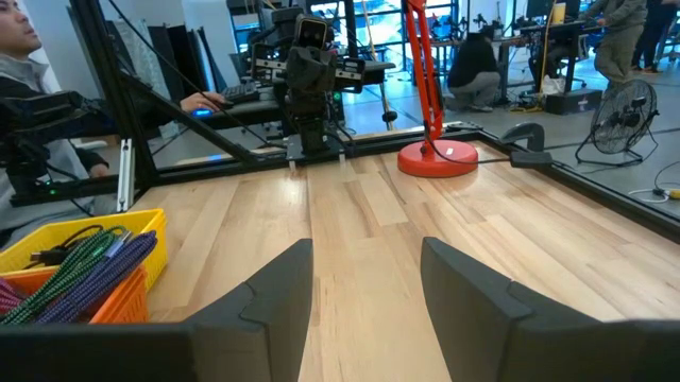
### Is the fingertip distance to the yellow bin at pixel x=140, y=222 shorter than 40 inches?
Yes.

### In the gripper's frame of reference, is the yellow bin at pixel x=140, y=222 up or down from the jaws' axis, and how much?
5.0 inches down.

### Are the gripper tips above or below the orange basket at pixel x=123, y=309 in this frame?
Above.

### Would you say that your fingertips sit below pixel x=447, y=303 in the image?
No.

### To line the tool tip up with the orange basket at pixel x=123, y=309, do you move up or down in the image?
Down.

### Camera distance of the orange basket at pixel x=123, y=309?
Around 11.4 inches.

